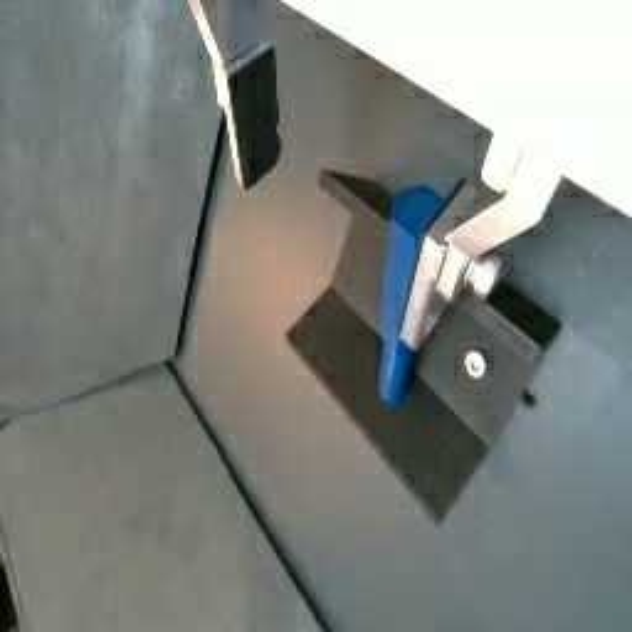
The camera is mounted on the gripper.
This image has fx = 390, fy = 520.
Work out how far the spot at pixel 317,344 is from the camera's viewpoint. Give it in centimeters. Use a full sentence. The camera is separated from the spot at pixel 317,344 by 23.9 cm.
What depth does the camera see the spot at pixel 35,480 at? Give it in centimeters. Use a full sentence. Measured from the camera, the spot at pixel 35,480 is 39.7 cm away.
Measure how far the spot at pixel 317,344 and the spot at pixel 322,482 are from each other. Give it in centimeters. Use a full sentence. A straight line from the spot at pixel 317,344 to the spot at pixel 322,482 would be 9.4 cm long.
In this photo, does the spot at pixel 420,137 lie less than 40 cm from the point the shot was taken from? yes
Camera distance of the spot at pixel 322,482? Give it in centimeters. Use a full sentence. The spot at pixel 322,482 appears at a camera distance of 28.7 cm.
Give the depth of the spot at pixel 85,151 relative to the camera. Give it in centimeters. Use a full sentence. The spot at pixel 85,151 lies at roughly 32.8 cm from the camera.
